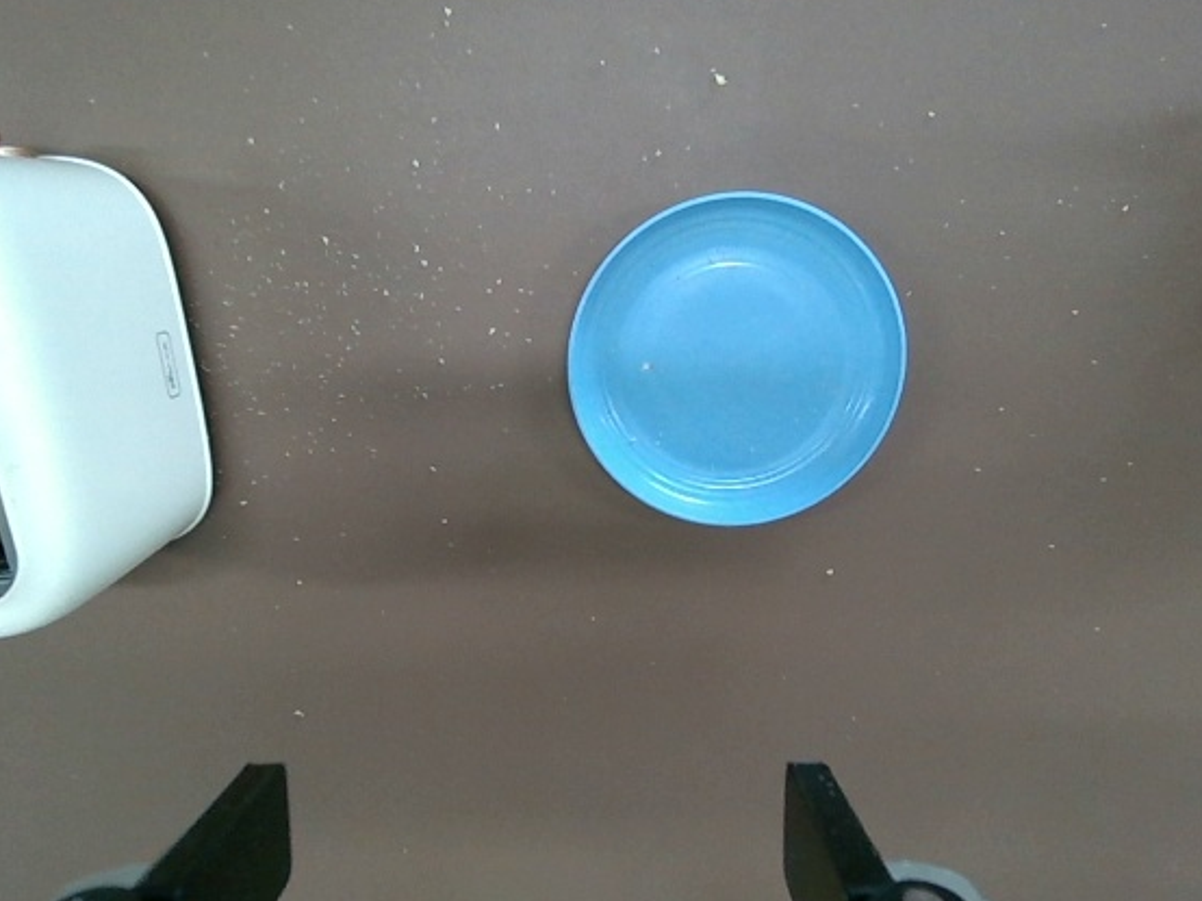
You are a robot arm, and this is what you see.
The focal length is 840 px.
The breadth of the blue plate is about 19.8 cm.
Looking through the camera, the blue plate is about 50.7 cm away.
